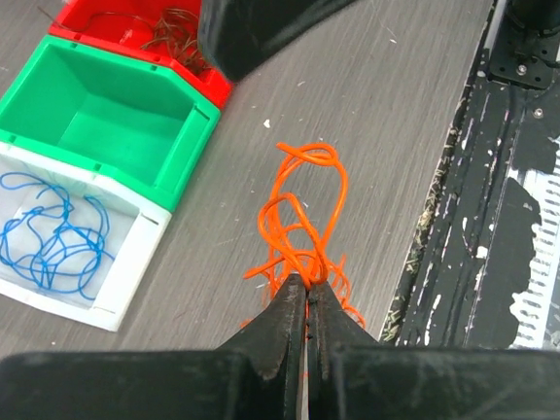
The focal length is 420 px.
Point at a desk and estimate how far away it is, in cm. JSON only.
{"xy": [385, 105], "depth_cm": 47.2}
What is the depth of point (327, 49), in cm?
49.8
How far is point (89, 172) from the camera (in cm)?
36.5
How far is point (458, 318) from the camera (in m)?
0.396
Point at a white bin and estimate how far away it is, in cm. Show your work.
Pixel: (137, 265)
Opposite edges: (9, 296), (62, 164)
Size in the image = √((62 − 9)² + (296 − 164)²) = 142 px
True size ≈ 11.9 cm
Distance = focal length × true size / size in the image = 420 × 11.9 / 142 = 35.2 cm
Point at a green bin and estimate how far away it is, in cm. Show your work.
Pixel: (76, 159)
Opposite edges: (16, 77), (200, 152)
Size in the image = √((200 − 16)² + (152 − 77)²) = 199 px
True size ≈ 18.4 cm
Distance = focal length × true size / size in the image = 420 × 18.4 / 199 = 38.8 cm
